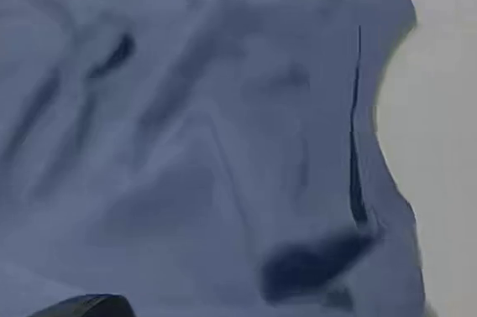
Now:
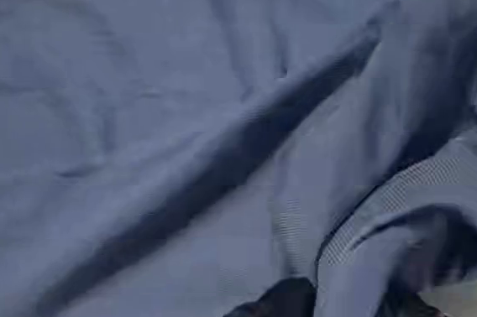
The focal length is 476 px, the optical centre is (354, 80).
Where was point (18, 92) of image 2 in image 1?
[14, 25]
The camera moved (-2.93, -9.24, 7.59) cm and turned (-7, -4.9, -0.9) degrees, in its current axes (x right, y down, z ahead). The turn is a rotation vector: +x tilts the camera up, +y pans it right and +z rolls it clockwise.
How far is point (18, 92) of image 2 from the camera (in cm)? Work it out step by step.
In image 1: (14, 25)
Lens distortion: too large to triangulate
Estimated depth ≈ 24.6 cm
